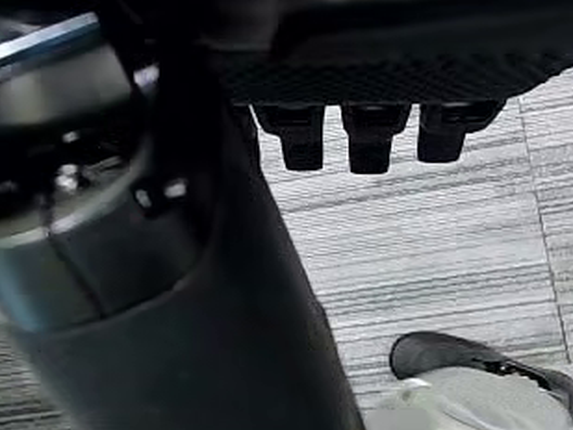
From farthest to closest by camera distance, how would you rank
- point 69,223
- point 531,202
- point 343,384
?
point 531,202 > point 343,384 > point 69,223

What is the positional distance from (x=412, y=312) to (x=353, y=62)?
22.33 inches

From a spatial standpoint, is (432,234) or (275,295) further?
(432,234)

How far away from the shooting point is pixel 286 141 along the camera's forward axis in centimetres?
13.6

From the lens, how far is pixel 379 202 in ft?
2.122

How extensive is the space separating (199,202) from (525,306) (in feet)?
1.948

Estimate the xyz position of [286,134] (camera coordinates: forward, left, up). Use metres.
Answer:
(0.127, 0.000, 0.018)

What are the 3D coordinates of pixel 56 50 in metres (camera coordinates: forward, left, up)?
(0.054, 0.020, 0.014)

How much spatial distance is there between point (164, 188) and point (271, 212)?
0.055ft

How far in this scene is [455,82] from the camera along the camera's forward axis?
0.074 m

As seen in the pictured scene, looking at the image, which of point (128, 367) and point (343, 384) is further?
point (343, 384)

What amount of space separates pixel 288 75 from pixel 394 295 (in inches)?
22.31

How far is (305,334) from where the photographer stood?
7.0 cm

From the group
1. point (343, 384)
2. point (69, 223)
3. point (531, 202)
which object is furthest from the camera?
point (531, 202)

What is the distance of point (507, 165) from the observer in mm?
623

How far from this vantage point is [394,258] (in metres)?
0.624

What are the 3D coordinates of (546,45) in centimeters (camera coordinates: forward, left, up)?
(6.2, -2.9, 1.9)

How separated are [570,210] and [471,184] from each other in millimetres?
110

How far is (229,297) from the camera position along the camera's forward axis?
59 millimetres

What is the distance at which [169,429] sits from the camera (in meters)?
0.064

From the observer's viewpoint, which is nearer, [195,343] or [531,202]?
[195,343]

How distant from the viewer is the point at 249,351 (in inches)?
2.47

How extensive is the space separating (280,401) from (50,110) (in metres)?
0.041
